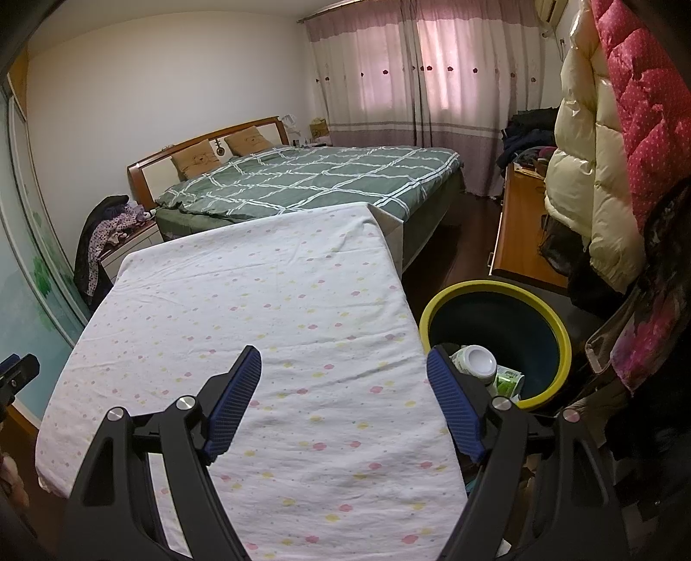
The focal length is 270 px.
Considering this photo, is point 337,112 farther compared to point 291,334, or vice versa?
point 337,112

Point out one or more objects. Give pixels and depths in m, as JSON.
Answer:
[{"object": "green-and-white wrapper", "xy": [508, 382], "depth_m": 0.351}, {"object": "white flowered cloth", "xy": [268, 302], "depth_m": 0.351}, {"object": "white-capped container", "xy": [475, 360], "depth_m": 0.324}, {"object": "wooden desk", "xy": [518, 225], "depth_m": 0.817}]

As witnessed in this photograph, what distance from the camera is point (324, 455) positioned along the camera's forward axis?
7.29 inches

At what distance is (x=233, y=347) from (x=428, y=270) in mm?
1591

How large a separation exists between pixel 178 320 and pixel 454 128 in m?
3.013

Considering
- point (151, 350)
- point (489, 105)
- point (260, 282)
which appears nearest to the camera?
point (151, 350)

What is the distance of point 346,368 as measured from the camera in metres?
0.255

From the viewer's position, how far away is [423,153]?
1.831 metres

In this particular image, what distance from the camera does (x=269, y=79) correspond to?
2.477 metres

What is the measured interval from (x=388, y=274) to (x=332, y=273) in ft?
0.269

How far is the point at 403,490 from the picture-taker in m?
0.152

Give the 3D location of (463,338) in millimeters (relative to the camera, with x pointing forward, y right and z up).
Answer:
(432, 214, -101)

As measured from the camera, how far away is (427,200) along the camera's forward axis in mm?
1344

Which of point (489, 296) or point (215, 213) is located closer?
point (489, 296)

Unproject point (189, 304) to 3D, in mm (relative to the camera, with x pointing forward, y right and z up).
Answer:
(366, -241, -36)

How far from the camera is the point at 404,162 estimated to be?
5.424 ft

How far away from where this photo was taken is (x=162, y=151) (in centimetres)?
182.4

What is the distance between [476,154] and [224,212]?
2.479m
